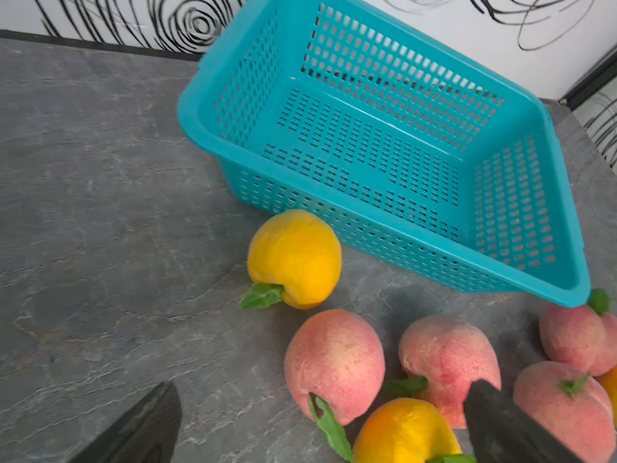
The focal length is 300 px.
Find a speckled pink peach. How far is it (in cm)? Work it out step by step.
Position in the image: (334, 358)
Edges: (286, 355), (383, 376)
Apparent size = √((383 - 286)² + (376 - 355)²) = 99 px
True size ≈ 6.9 cm
Depth = focal length × true size / apparent size = 300 × 6.9 / 99 = 20.9 cm
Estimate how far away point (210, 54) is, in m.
0.233
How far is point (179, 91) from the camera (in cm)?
34.2
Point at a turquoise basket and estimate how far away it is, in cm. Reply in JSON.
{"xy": [352, 123], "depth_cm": 40.1}
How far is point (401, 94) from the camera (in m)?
0.396
